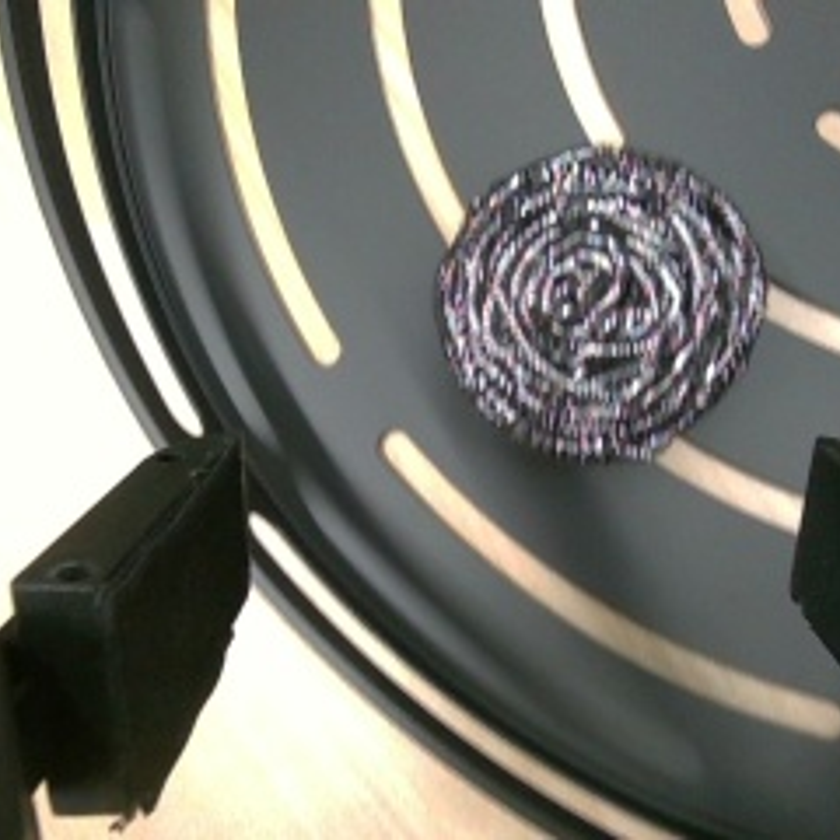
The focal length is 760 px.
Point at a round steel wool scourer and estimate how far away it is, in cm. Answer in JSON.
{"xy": [600, 271], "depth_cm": 13.5}
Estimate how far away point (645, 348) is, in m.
0.13
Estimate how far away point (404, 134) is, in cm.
17.8
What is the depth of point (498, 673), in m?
0.17
